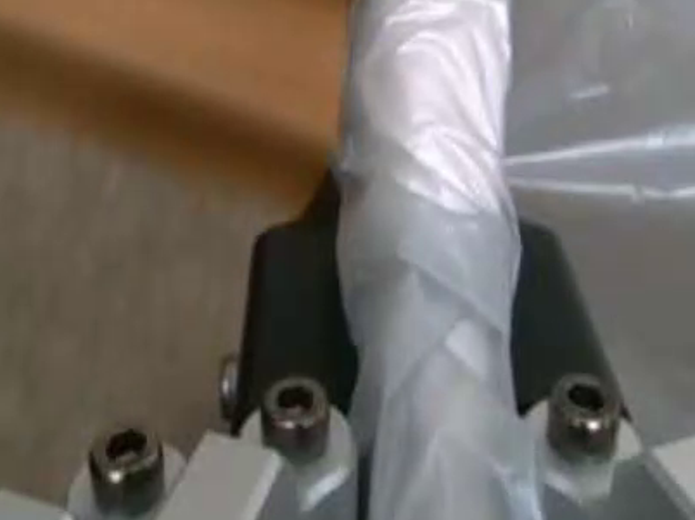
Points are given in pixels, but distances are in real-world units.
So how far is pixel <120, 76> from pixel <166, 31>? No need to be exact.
Approximately 32 mm.
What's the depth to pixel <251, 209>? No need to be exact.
Approximately 486 mm.
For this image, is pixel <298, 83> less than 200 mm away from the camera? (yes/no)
No.
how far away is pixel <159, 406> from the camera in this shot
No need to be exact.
Approximately 421 mm.
